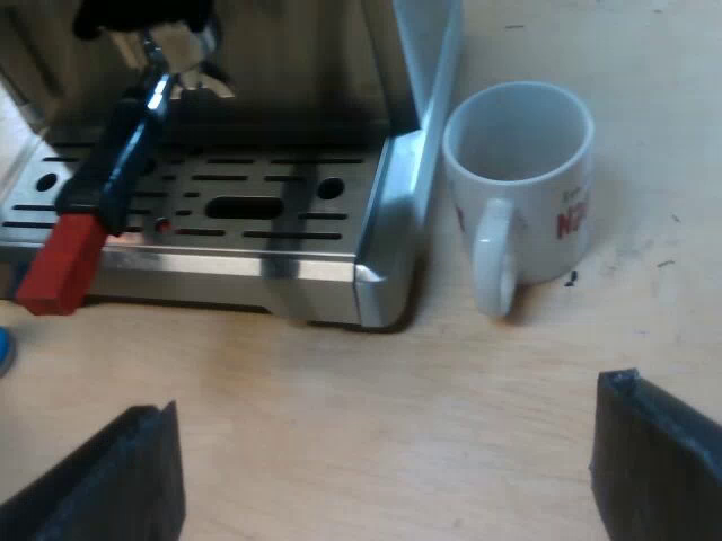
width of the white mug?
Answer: 0.076 metres
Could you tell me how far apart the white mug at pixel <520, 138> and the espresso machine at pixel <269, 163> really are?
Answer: 0.167 metres
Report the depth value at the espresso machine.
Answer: 0.468 metres
